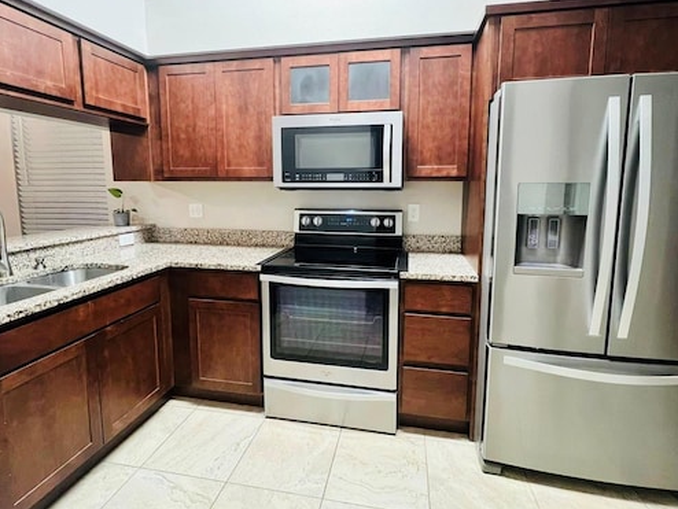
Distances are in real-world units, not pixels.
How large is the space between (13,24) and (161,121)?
924mm

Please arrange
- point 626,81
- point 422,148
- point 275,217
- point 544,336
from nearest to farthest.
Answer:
1. point 626,81
2. point 544,336
3. point 422,148
4. point 275,217

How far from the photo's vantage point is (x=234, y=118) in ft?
7.60

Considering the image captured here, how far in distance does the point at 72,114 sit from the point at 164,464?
1.97 m

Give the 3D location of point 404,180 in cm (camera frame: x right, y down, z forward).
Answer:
(39, -46, 219)

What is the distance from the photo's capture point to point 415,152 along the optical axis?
2134 millimetres

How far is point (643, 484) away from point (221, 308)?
85.7 inches

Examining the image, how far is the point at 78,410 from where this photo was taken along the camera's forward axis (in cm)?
168

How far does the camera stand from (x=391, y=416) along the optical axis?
2082 millimetres

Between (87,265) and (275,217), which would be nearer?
(87,265)

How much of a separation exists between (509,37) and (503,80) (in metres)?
0.18

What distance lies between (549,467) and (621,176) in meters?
1.31

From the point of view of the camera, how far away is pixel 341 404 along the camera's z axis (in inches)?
83.4

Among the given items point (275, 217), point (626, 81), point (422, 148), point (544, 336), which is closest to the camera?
point (626, 81)

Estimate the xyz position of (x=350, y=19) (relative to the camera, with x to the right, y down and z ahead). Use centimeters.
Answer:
(7, -143, 212)

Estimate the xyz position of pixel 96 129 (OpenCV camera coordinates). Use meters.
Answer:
(-1.91, -1.00, 2.84)

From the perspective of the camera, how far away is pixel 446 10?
6.58 ft

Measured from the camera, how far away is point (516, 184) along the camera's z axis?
1.53 metres

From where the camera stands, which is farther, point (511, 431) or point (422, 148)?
point (422, 148)

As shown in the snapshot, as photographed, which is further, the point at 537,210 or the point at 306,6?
the point at 306,6

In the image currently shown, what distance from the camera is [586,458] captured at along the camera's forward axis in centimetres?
168

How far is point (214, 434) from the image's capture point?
6.93ft

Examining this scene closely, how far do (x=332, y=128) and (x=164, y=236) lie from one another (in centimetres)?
166
